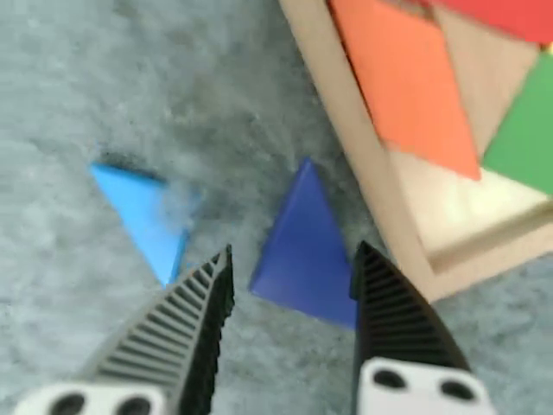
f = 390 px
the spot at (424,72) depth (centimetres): 12
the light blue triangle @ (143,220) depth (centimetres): 12
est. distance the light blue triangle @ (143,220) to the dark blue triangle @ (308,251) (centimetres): 5
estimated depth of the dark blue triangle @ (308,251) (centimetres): 12
